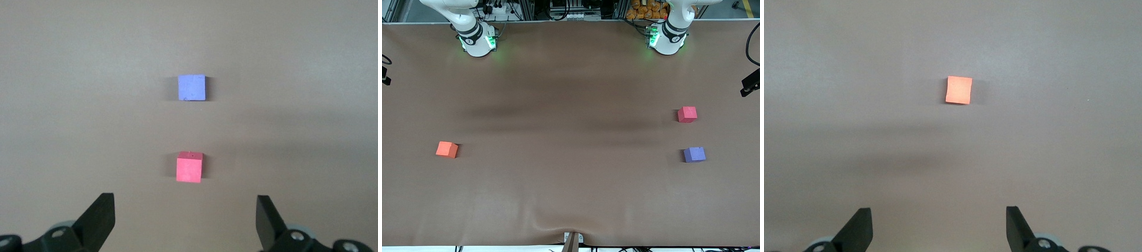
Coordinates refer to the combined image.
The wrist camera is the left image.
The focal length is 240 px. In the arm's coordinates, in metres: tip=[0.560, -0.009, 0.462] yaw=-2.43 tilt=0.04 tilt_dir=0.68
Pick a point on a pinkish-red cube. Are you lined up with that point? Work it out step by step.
Pinkish-red cube: at (188, 167)
Spot straight below the gripper: (205, 126)
Error right in the image ≈ -0.041 m
Error up in the image ≈ -0.093 m
Image right, in the arm's axes = (cos(yaw), sin(yaw)) = (cos(-2.43), sin(-2.43)) = (-0.757, -0.653)
Image up, in the arm's axes = (-sin(yaw), cos(yaw)) = (0.653, -0.757)
Move = error right × image right + error up × image up = -0.041 × (-0.757, -0.653) + (-0.093) × (0.653, -0.757) = (-0.030, 0.097) m
Goal = tip + move = (0.560, -0.009) + (-0.030, 0.097) = (0.530, 0.088) m
Length of the move = √((-0.030)² + 0.097²) = 0.102 m
Lined up (within 0.02 m)? 0.102 ≥ 0.02, so no
